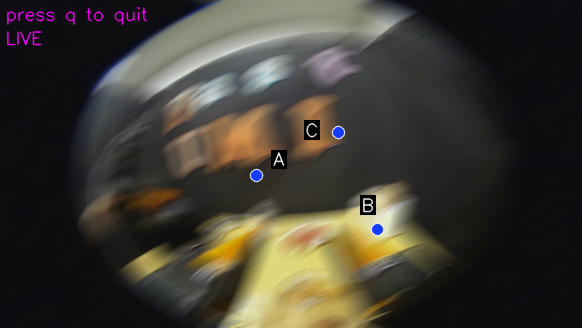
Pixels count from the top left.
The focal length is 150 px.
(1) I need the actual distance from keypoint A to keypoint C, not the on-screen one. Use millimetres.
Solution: Roughly 509 millimetres
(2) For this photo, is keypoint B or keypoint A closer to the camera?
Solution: Keypoint B
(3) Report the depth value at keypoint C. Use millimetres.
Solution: Roughly 692 millimetres
